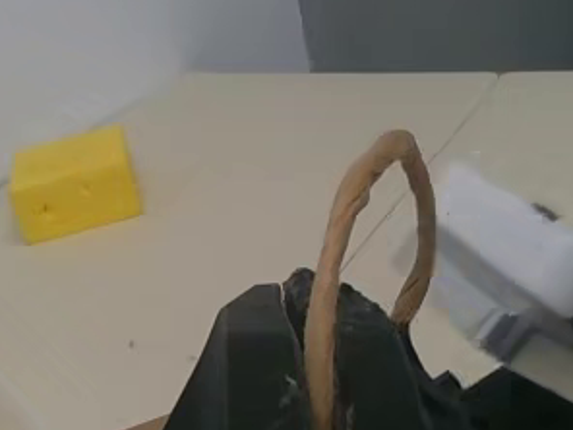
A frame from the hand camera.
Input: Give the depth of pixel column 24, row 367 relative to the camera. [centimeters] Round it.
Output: 45cm from the camera.
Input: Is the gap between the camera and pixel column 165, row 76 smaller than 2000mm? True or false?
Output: True.
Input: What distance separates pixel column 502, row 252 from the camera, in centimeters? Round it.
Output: 14cm from the camera.
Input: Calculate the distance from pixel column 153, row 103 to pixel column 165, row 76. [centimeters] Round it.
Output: Around 6cm.
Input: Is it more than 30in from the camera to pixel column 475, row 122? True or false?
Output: False.
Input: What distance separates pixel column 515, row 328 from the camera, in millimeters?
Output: Close to 146mm.
